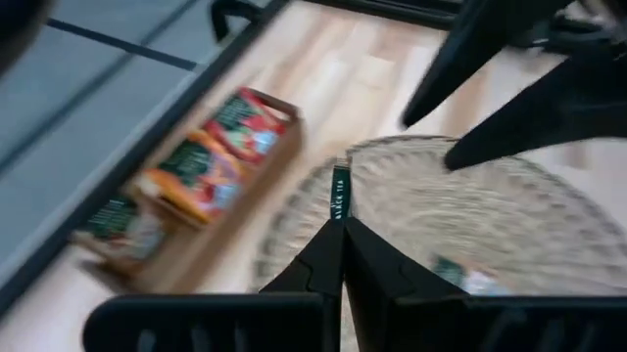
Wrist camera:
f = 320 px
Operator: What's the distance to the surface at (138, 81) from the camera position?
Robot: It's 1679 mm away.
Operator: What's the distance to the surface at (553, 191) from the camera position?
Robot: It's 354 mm away.
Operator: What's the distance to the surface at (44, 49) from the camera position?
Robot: It's 1847 mm away.
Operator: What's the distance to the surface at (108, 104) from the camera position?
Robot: It's 1598 mm away.
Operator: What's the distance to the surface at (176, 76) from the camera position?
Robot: It's 1684 mm away.
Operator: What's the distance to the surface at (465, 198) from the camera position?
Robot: It's 350 mm away.
